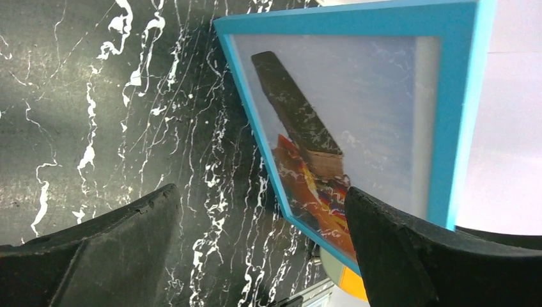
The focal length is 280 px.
Question: Is the spot at pixel x=389, y=89 more than 13 cm from where the picture was taken?
Answer: Yes

Question: Is the spot at pixel x=374, y=59 more than 10 cm from where the picture was taken?
Answer: Yes

Question: Is the spot at pixel x=64, y=199 more than 60 cm from where the picture was taken?
Answer: No

Question: Is the spot at pixel x=311, y=130 more than 21 cm from where the picture was taken?
Answer: Yes

Question: Is the spot at pixel x=307, y=48 more than 40 cm from where the picture was taken?
Answer: No

Question: Is the spot at pixel x=152, y=31 more than 80 cm from where the picture was taken?
Answer: No

